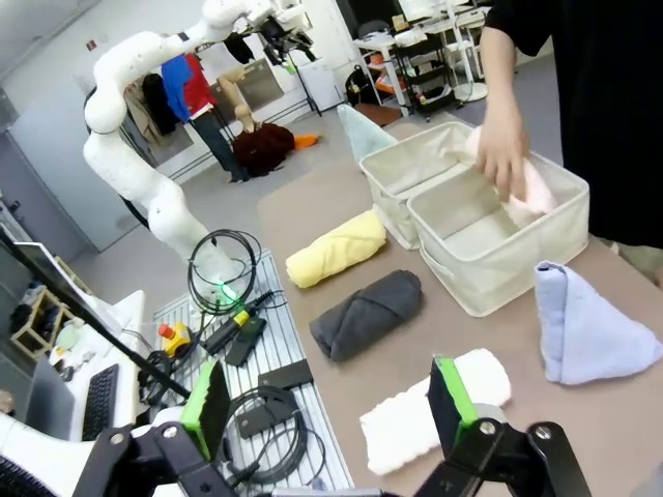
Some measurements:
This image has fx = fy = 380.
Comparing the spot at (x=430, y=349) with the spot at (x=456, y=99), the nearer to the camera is the spot at (x=430, y=349).
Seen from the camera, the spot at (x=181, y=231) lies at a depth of 37 inches.
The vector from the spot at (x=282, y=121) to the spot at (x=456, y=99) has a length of 87 inches.
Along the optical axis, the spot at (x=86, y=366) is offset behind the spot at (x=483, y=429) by 38 inches.
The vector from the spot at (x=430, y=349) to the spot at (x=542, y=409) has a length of 8 inches.
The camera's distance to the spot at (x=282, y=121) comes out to 172 inches.
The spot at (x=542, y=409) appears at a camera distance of 18 inches.
